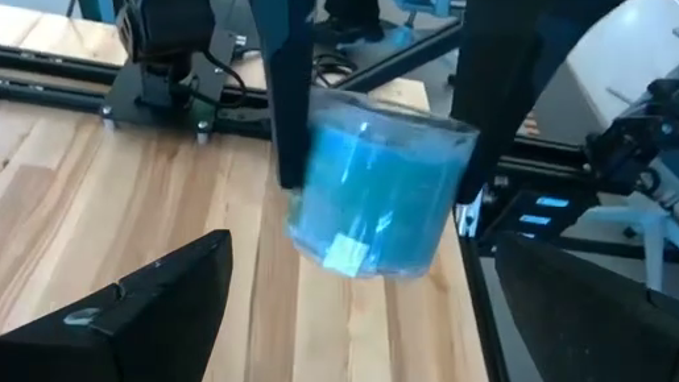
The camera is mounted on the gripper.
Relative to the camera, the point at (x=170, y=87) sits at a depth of forty-eight centimetres.
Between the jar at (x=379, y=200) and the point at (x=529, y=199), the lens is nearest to the jar at (x=379, y=200).
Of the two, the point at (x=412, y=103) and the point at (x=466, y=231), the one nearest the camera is the point at (x=466, y=231).
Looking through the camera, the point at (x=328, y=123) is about eleven centimetres away.
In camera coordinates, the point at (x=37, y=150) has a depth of forty-four centimetres.
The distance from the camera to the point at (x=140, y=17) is thirty-nine centimetres.
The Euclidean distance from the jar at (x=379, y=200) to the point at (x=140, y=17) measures thirty-eight centimetres.
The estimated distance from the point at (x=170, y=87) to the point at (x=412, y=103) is thirty-four centimetres.
